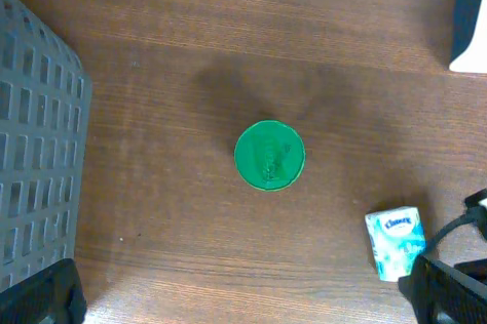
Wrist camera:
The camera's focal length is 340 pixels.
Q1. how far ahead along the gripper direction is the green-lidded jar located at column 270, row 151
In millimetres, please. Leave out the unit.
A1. 211

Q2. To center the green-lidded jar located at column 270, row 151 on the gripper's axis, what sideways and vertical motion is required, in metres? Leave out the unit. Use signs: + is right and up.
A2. (0.022, -0.059)

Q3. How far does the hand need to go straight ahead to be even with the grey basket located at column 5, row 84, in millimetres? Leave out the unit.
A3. 169

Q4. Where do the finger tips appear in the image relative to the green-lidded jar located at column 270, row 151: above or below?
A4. below

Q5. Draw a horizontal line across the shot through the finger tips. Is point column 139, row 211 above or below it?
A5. above

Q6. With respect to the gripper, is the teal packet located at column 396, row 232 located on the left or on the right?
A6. right

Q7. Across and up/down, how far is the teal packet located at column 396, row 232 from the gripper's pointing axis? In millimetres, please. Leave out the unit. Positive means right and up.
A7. (159, -157)

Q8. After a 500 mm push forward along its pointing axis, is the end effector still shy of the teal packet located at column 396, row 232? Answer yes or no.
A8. no

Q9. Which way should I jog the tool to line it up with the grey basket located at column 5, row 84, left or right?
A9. left

